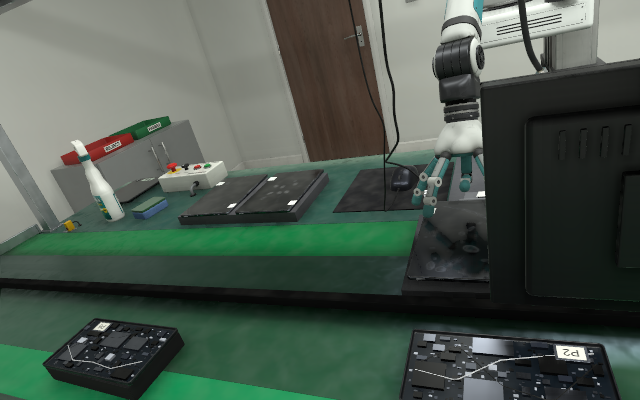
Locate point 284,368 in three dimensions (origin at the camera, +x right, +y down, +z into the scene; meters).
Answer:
(-0.050, 0.237, 0.548)

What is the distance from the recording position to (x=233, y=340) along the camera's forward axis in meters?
0.625

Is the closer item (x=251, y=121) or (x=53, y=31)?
(x=53, y=31)

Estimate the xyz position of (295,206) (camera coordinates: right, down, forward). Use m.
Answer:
(-0.060, 0.016, 0.963)

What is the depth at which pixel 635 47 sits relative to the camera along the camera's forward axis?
2.519 meters

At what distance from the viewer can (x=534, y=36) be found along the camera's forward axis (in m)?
0.992

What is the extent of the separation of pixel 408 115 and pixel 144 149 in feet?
6.662

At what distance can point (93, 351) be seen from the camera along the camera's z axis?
635 millimetres

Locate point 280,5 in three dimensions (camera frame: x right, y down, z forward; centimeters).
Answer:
(-32.0, -157.7, 316.2)

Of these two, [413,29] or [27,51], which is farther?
[413,29]

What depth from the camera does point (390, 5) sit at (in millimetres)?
2888

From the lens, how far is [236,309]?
2.283ft

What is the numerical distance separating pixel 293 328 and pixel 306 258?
194 millimetres

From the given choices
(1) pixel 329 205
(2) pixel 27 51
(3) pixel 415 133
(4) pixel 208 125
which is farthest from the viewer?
(4) pixel 208 125

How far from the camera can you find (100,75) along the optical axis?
2.626 meters

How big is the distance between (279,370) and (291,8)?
3.155 metres

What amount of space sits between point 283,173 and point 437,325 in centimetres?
73.6

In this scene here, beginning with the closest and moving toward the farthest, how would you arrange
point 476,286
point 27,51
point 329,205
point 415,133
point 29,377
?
point 476,286 < point 29,377 < point 329,205 < point 27,51 < point 415,133

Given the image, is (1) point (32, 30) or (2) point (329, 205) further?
(1) point (32, 30)

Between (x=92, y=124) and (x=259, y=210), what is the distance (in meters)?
2.132

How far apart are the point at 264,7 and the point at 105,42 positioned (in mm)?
1248

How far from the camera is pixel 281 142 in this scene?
3.772 meters

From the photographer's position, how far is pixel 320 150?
367.0cm
